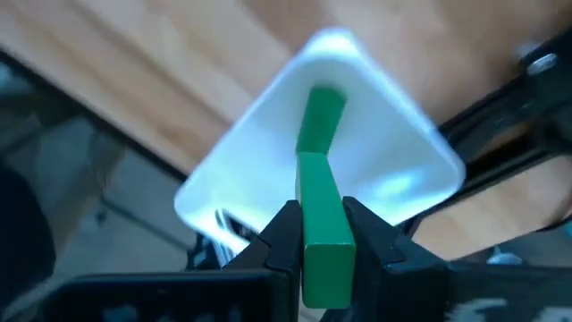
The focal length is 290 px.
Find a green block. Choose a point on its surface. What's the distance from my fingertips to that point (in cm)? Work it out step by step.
Where the fingertips would meet: pixel (319, 212), depth: about 10.9 cm
Green block: pixel (328, 236), depth: about 7.8 cm
Forward = object depth - fingertip depth = 7.8 - 10.9 = -3.1 cm
Right of the fingertips: about -0.1 cm
Down from the fingertips: about 0.1 cm
Distance = sqrt(forward^2 + right^2 + down^2) = sqrt((-3.1)^2 + (-0.1)^2 + 0.1^2) = 3.1 cm
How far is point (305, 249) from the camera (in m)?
0.075
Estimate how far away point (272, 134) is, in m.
0.280
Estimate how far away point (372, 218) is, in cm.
8.6
